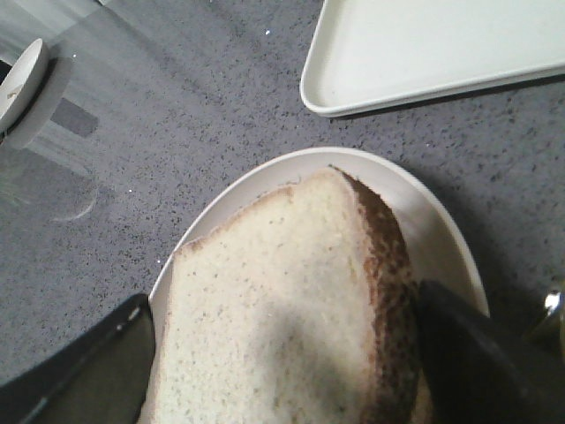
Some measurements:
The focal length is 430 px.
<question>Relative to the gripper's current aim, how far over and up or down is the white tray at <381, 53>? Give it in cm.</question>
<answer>Right 5.8 centimetres, up 6.2 centimetres</answer>
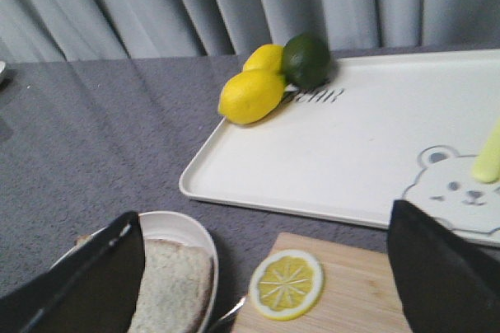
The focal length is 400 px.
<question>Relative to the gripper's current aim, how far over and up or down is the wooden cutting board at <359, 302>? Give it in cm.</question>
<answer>Right 6.7 centimetres, down 15.2 centimetres</answer>
